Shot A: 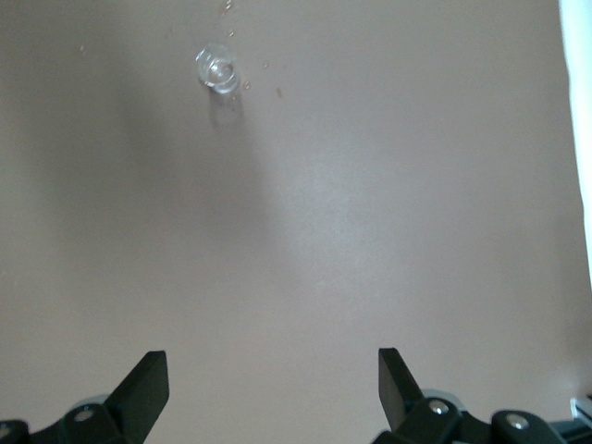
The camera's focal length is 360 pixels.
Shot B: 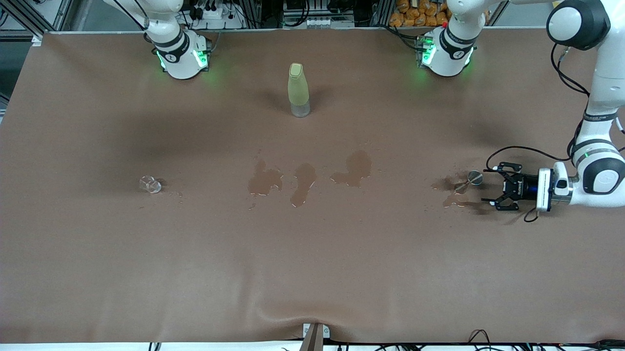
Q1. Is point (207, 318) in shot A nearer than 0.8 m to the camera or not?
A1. Yes

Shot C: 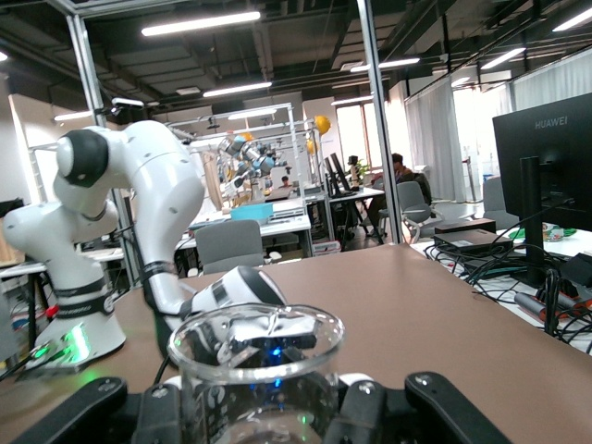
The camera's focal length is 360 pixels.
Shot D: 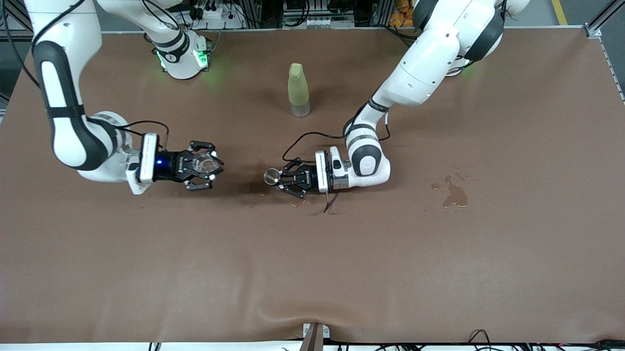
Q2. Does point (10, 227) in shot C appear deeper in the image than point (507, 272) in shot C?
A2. No

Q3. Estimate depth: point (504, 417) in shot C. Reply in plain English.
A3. That's 0.491 m.

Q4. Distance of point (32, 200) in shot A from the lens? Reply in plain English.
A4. It's 0.526 m away.

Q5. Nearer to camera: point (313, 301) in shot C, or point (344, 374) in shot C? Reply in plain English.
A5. Point (344, 374) in shot C is closest.

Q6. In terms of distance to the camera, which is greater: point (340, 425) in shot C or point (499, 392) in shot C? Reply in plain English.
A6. Point (499, 392) in shot C, I'd say.

